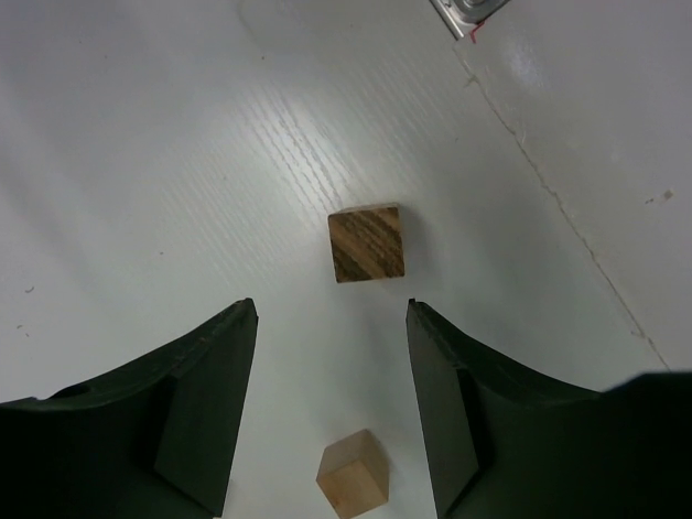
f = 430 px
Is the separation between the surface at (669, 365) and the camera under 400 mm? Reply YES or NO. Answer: YES
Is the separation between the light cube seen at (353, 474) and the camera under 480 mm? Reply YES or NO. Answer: YES
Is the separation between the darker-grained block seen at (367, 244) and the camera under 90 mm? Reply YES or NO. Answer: NO
